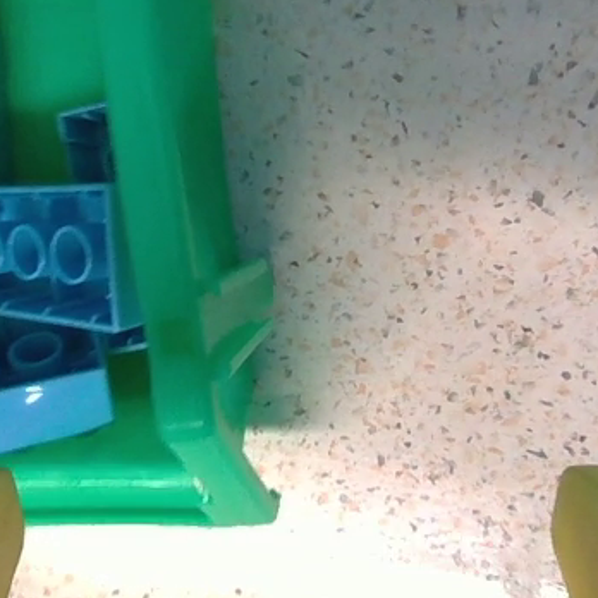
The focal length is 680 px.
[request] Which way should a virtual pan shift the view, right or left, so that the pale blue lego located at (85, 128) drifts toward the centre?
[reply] left
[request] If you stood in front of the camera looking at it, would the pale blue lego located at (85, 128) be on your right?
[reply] yes
